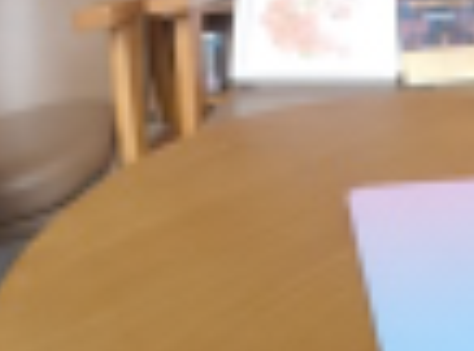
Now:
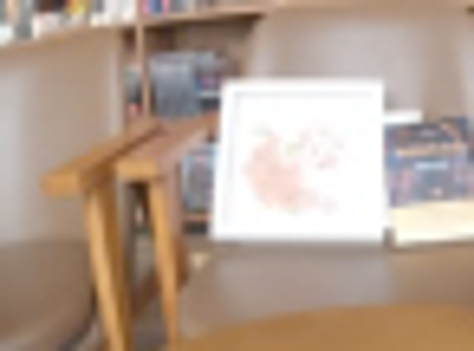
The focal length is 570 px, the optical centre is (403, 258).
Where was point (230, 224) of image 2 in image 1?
[248, 67]
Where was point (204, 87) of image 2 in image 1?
out of view
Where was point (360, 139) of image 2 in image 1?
out of view
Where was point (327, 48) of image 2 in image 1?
out of view
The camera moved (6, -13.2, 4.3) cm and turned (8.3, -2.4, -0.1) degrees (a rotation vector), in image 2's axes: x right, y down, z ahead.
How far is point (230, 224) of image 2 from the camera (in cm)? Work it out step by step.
Same point in image 1: (248, 67)
Lens distortion: too large to triangulate
Depth ≈ 91.0 cm
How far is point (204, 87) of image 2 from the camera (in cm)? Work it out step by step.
Same point in image 1: out of view, so can't triangulate
Depth ≈ 177.4 cm
